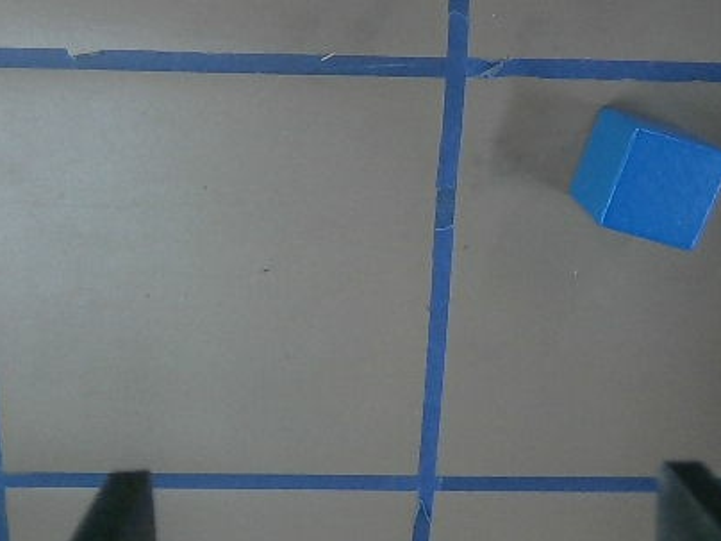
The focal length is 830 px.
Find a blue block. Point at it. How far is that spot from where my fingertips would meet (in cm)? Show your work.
Where the fingertips would meet: pixel (400, 484), depth ≈ 16.0 cm
Blue block: pixel (646, 181), depth ≈ 37.5 cm
Forward = object depth − fingertip depth = 37.5 − 16.0 = 21.5 cm
Right of the fingertips ≈ 12.7 cm
Down from the fingertips ≈ -6.0 cm
Straight-line distance = √(forward² + right² + down²) = √(21.5² + 12.7² + (-6.0)²) = 25.7 cm
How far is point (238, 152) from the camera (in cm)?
42.0
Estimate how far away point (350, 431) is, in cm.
46.7
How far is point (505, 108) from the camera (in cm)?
41.7
